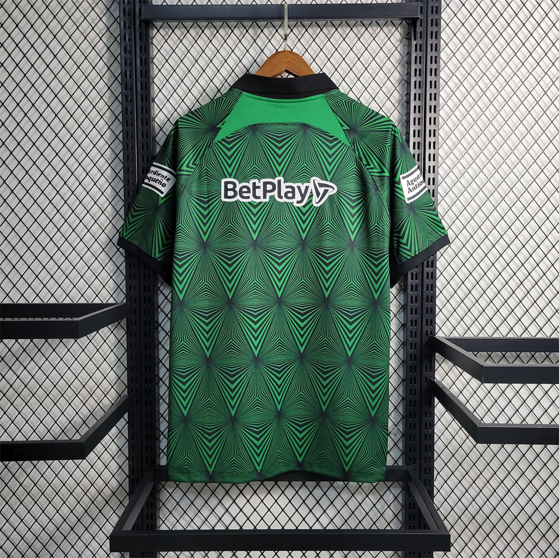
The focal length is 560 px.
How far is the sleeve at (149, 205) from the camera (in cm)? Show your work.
Endpoints: (176, 122), (164, 280)
True size ≈ 31.8 cm
Size in the image = √((176 - 164)² + (280 - 122)²) = 158 px
Depth = focal length × true size / size in the image = 560 × 31.8 / 158 = 112.7 cm
